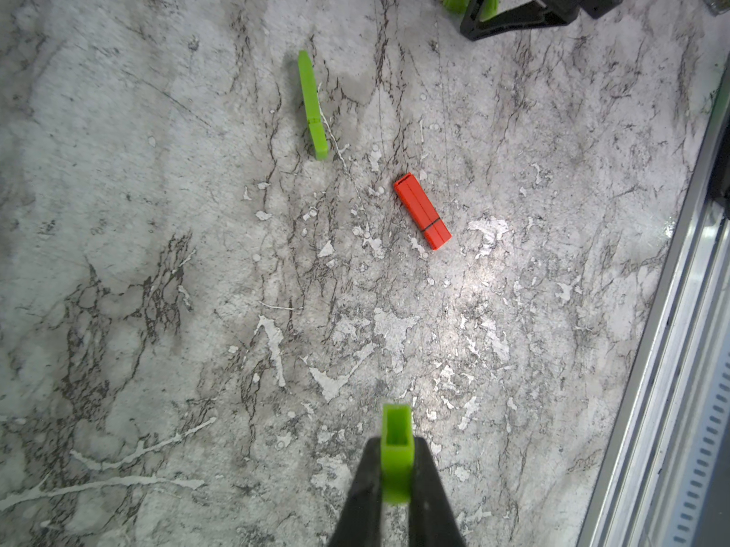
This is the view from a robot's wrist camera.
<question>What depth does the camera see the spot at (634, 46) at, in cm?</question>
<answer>26.1cm</answer>
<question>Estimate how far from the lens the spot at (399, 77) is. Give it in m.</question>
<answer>0.226m</answer>
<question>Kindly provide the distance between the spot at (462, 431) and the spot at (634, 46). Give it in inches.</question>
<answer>14.0in</answer>
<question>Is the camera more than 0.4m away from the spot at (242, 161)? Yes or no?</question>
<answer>no</answer>
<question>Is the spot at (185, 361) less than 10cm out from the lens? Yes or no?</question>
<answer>no</answer>
